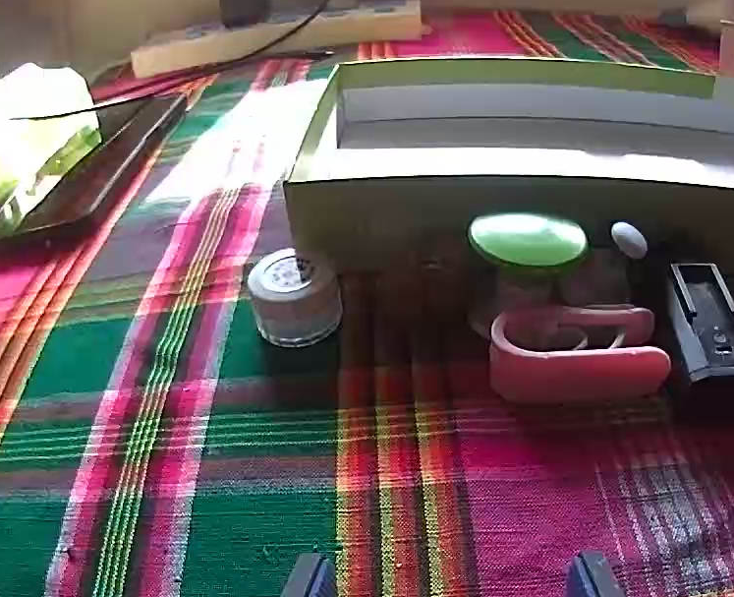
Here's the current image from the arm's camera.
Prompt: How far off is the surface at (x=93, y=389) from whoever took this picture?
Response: 0.179 m.

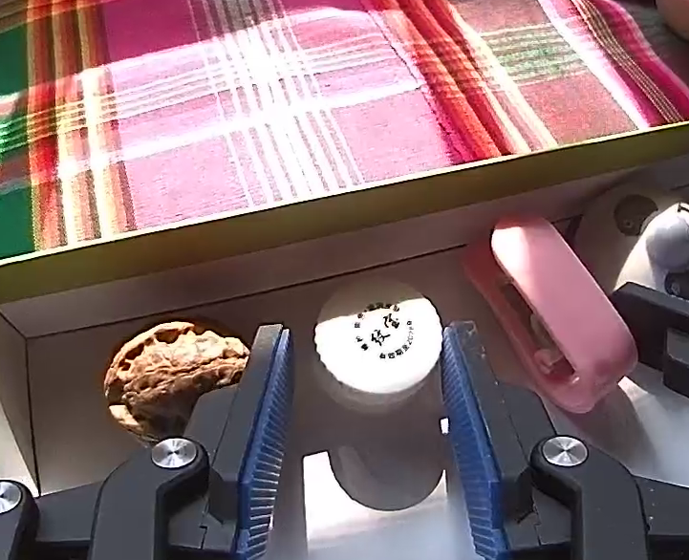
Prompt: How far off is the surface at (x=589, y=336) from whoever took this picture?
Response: 0.121 m.

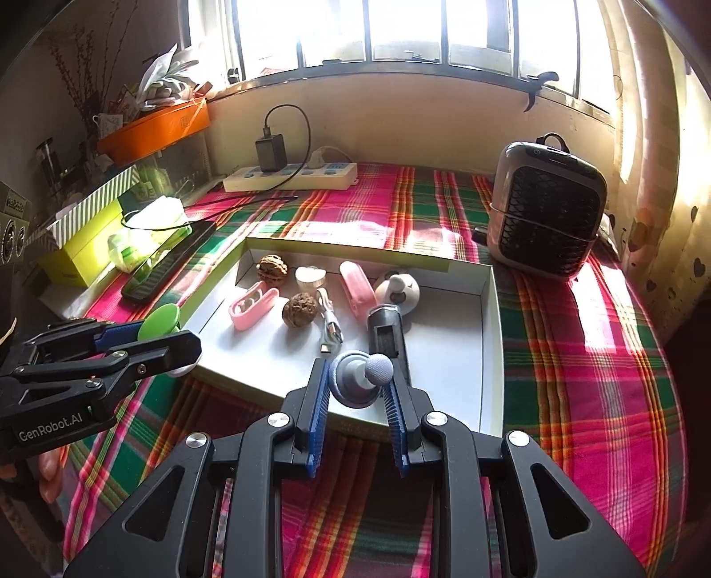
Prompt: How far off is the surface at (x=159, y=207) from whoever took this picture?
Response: 0.331 m.

